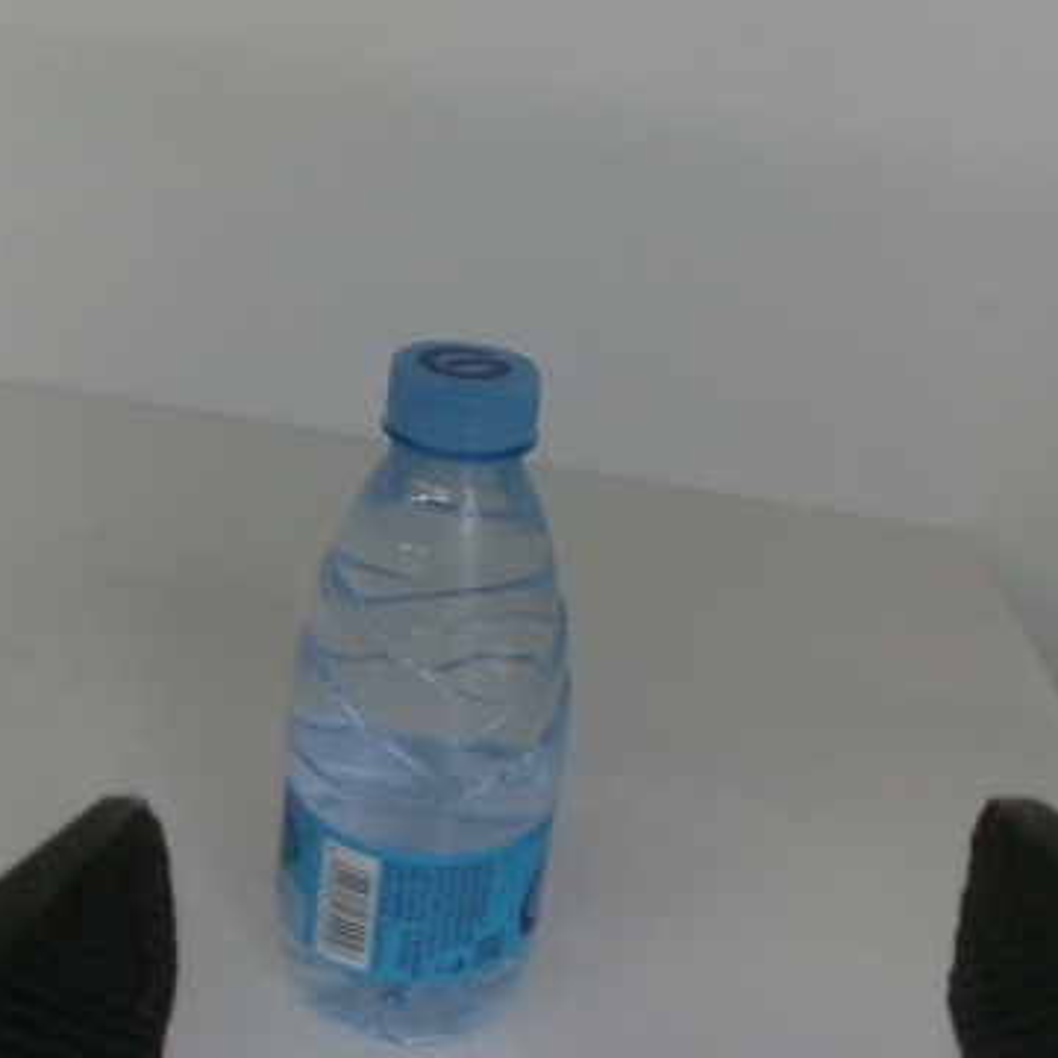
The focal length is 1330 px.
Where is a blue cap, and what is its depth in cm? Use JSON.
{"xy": [462, 386], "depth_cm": 26.7}
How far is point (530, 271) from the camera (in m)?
0.625
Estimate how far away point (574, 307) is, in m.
0.630
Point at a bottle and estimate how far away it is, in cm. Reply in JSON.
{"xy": [430, 700], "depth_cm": 27.7}
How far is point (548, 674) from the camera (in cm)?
28.5
